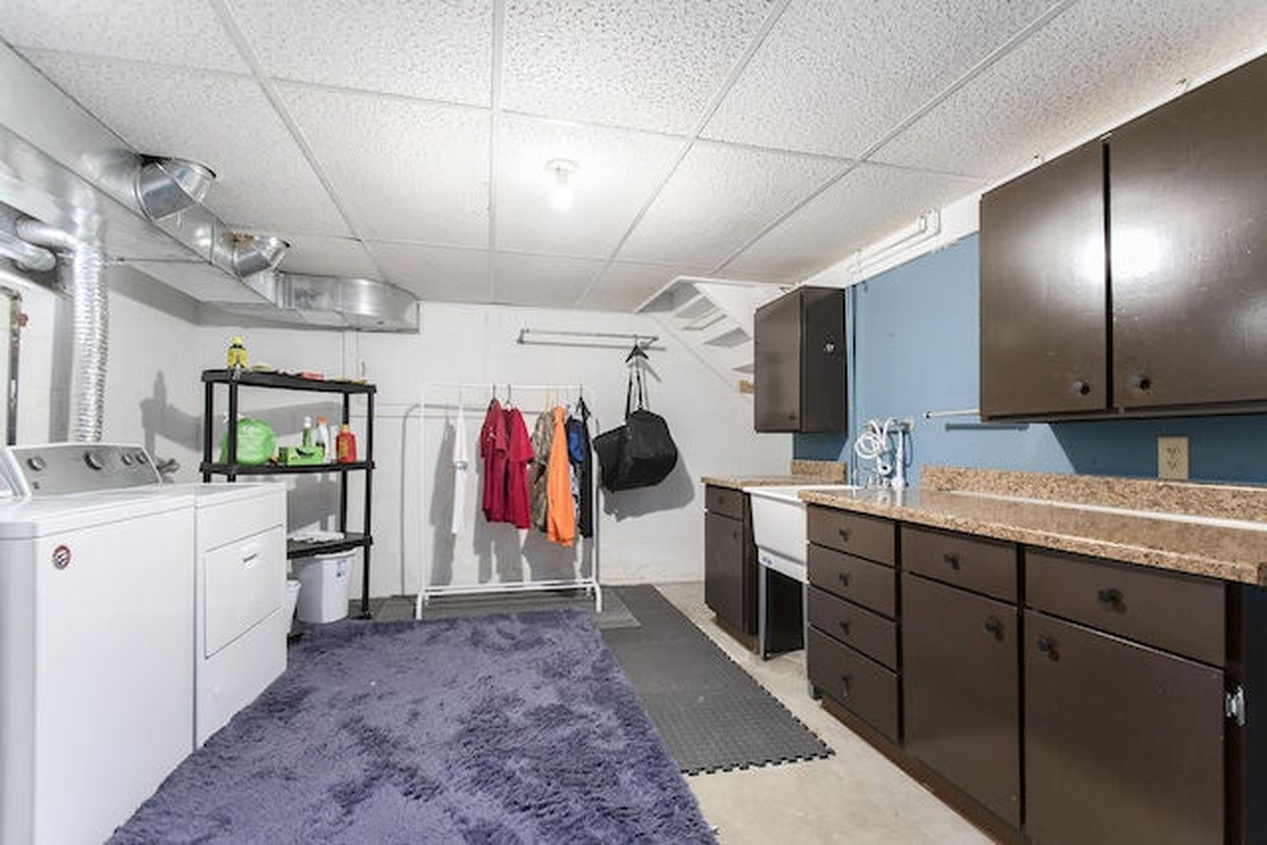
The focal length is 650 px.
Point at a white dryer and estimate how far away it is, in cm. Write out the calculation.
Location: (234, 594)
Opposite edges: (222, 727), (236, 483)
Span in pixels = sqrt((236 - 222)**2 + (727 - 483)**2) = 244 px
Physical span ~ 85.4 cm
Depth = focal length * physical span / span in pixels = 650 * 85.4 / 244 = 227.5 cm
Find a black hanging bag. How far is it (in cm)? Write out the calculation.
Location: (636, 446)
Opposite edges: (630, 489), (640, 363)
Span in pixels = sqrt((640 - 630)**2 + (489 - 363)**2) = 126 px
Physical span ~ 74.6 cm
Depth = focal length * physical span / span in pixels = 650 * 74.6 / 126 = 384.8 cm
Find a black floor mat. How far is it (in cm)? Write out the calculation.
Location: (703, 693)
Opposite edges: (608, 588), (784, 762)
Span in pixels = sqrt((784 - 608)**2 + (762 - 588)**2) = 247 px
Physical span ~ 94.7 cm
Depth = focal length * physical span / span in pixels = 650 * 94.7 / 247 = 249.2 cm
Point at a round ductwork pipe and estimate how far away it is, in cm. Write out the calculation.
Location: (171, 187)
Opposite edges: (137, 194), (214, 175)
Span in pixels = sqrt((214 - 137)**2 + (194 - 175)**2) = 79 px
Physical span ~ 26.6 cm
Depth = focal length * physical span / span in pixels = 650 * 26.6 / 79 = 218.9 cm
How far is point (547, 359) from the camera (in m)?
4.127
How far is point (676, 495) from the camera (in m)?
4.294
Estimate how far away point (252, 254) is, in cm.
281.7
